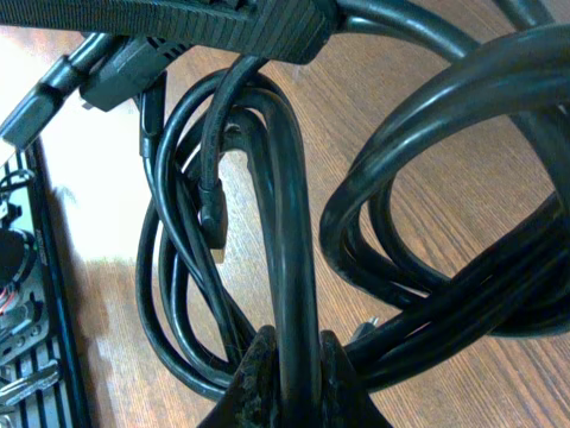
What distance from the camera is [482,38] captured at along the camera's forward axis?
1.095ft

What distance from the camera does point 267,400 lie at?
6.7cm

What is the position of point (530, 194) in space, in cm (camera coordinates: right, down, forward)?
(18.4, -1.5, 27.8)

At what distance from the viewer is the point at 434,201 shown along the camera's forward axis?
0.994 ft

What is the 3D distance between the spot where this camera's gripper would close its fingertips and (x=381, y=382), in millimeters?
29

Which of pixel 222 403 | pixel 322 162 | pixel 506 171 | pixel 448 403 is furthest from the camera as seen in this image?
pixel 322 162

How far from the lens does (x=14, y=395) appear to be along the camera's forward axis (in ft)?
1.194

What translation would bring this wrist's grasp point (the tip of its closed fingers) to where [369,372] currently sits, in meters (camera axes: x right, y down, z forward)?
(0.019, 0.010, 0.012)

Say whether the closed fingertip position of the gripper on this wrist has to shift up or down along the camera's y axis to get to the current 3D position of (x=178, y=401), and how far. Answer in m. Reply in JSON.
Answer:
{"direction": "down", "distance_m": 0.124}

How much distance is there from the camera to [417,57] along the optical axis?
352 millimetres

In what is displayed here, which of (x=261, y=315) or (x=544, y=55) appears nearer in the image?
(x=544, y=55)

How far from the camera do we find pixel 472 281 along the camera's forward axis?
11.0 centimetres

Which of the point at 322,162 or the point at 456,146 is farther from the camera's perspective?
the point at 322,162

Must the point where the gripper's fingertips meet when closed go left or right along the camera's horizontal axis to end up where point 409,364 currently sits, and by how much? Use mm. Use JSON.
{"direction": "right", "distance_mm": 30}

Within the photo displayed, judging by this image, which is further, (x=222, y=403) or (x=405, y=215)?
(x=405, y=215)

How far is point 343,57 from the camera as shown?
38.4cm

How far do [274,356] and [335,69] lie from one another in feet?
1.160

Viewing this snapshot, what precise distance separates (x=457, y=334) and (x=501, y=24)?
1.109 ft

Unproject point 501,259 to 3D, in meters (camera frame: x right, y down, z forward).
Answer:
(0.063, 0.013, 0.108)

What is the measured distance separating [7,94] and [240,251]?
494 millimetres

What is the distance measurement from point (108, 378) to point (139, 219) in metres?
0.156

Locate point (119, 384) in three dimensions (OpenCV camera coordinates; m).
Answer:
(-0.151, 0.156, 0.359)

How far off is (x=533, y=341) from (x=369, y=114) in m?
0.223

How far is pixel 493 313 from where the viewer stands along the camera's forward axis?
105mm

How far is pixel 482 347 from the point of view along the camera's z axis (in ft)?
0.847

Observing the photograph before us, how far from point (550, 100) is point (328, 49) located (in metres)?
0.354

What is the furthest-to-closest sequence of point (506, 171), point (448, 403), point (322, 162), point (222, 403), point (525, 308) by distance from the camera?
1. point (322, 162)
2. point (506, 171)
3. point (448, 403)
4. point (525, 308)
5. point (222, 403)
